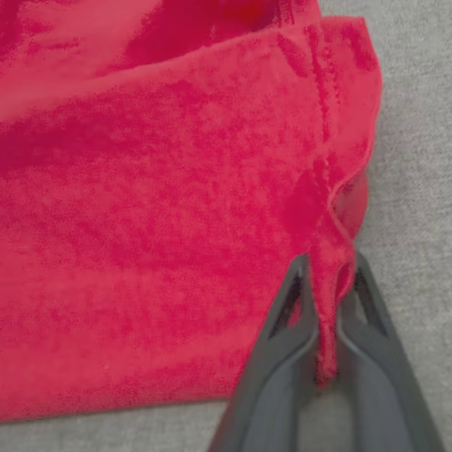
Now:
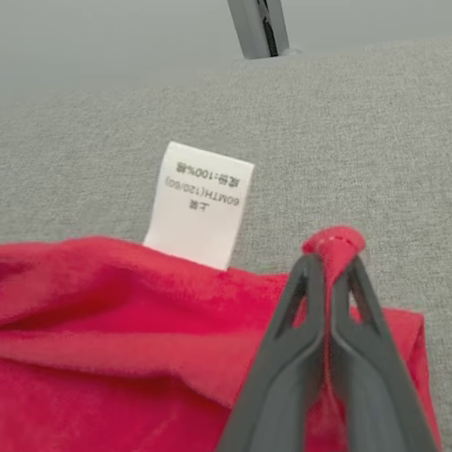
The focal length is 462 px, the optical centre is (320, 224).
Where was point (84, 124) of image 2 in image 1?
hidden
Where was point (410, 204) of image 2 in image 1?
[416, 41]
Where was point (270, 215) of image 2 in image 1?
hidden
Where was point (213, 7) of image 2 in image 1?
out of view
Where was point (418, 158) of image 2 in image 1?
out of view
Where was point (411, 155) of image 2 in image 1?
out of view
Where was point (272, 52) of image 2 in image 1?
out of view
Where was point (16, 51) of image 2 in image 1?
out of view
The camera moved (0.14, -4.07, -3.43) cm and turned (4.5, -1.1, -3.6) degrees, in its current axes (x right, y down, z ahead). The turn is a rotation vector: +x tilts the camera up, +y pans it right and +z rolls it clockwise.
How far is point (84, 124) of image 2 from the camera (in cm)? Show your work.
Same point in image 1: hidden, so can't triangulate
Depth by eye ≈ 29.4 cm
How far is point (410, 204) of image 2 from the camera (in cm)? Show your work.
Same point in image 1: (416, 41)
Lens distortion: small
Corrected for the turn = (416, 41) rotated by (-4.5, 1.1, 3.6) degrees = (433, 88)
Disparity in y = 88 - 204 = -116 px
Pixels from centre = 88 - 224 = -136 px
Depth = (focal length * move down - pixels from centre * move ahead) / disparity = (462 * (-4.07) - (-136) * (-3.43)) / (-116) = (-1880.34 - 466.48) / (-116) = -2346.82 / (-116) = 20.2 cm
